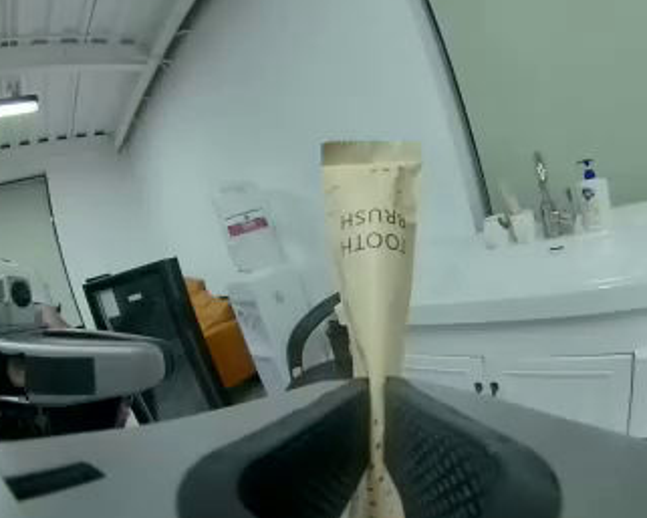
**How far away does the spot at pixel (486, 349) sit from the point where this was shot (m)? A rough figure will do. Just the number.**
0.55

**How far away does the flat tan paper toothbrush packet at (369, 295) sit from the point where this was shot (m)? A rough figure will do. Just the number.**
0.11

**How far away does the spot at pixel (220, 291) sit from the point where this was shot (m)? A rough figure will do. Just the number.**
2.47

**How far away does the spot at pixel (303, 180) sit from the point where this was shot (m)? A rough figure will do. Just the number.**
1.43

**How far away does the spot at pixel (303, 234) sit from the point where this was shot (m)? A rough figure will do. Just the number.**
1.55

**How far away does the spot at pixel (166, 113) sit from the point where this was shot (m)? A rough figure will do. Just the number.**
2.34

